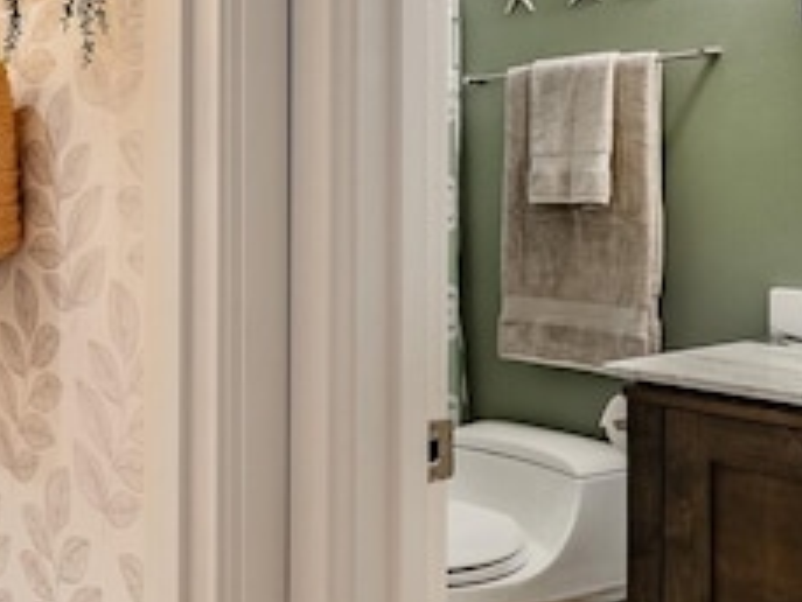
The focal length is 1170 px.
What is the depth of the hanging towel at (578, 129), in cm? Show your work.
Edges: (573, 56), (570, 206)
Actual size ≈ 32.5 cm
Size in the image = √((573 - 570)² + (206 - 56)²) = 150 px
Depth = focal length · actual size / size in the image = 1170 · 32.5 / 150 = 253.5 cm
